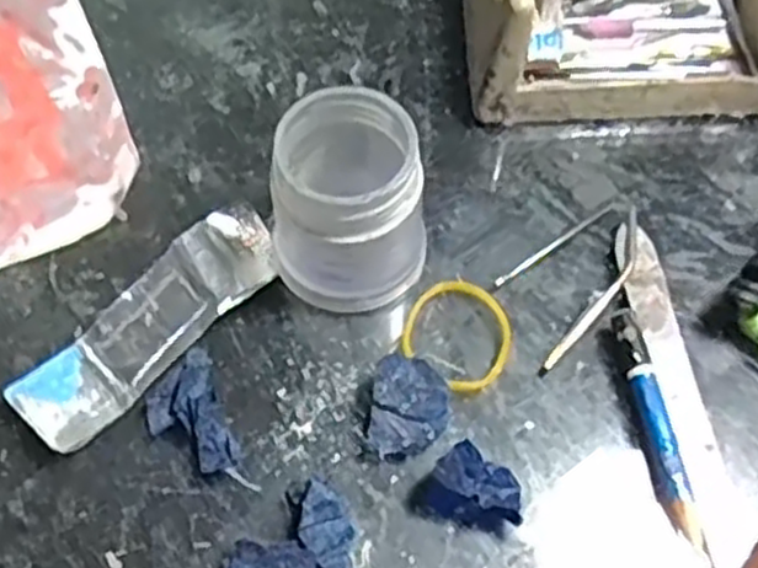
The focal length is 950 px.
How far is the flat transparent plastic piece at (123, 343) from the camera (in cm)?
26.7
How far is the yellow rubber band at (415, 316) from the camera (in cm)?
26.6
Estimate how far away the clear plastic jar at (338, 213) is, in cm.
25.9
